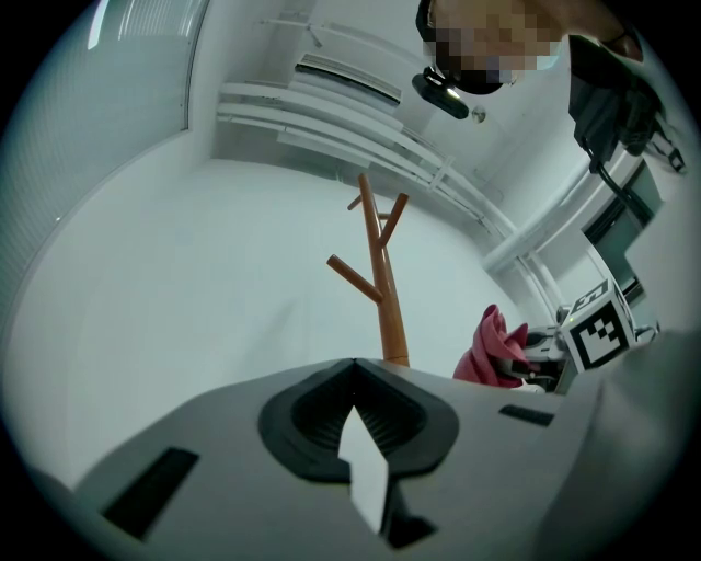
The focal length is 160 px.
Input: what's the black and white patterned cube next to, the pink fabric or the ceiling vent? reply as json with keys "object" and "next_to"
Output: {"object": "black and white patterned cube", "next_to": "pink fabric"}
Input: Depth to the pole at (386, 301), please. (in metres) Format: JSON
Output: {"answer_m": 0.2}
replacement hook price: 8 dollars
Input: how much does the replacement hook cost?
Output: the replacement hook costs 8 dollars.
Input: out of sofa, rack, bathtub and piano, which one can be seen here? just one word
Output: rack
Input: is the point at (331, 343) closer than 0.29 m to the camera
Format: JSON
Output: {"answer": false}
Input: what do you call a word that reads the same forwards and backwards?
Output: a palindrome
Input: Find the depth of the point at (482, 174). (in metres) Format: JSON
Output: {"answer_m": 1.6}
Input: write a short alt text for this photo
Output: fisheye gripper view of a white room
